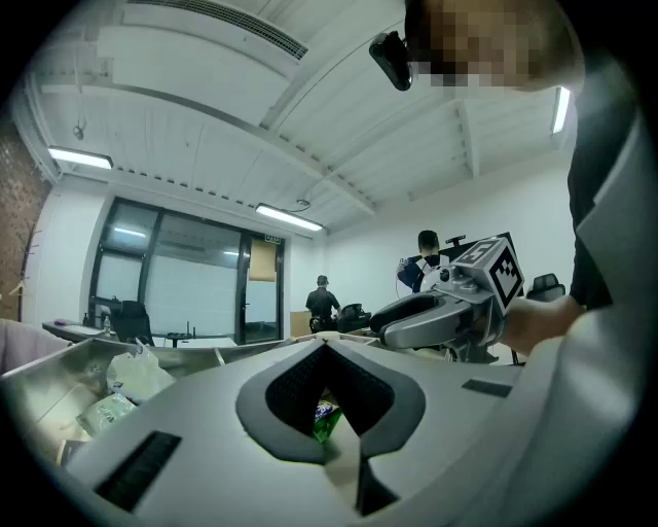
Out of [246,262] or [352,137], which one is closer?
[352,137]

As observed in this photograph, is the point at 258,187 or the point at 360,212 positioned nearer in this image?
the point at 258,187

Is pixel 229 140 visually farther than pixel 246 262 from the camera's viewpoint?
No

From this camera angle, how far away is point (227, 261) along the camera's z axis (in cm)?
257.8

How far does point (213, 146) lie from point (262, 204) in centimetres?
99.1

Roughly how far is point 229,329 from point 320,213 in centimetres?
284.9

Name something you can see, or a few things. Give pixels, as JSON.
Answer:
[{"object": "packet", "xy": [326, 416]}]

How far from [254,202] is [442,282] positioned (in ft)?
10.083

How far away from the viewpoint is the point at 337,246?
3.393 m

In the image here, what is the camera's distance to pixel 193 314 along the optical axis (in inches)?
79.10

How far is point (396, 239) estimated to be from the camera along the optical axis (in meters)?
2.513

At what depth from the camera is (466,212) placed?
70.23 inches

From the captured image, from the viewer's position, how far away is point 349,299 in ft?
9.739

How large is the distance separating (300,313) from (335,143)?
9.321ft

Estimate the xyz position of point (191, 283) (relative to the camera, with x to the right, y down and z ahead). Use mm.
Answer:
(-2274, 337, 2075)

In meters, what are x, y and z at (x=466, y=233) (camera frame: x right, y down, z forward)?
(1.961, -0.431, 1.770)

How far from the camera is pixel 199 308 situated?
2102 millimetres

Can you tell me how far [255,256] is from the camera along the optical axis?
9.601ft
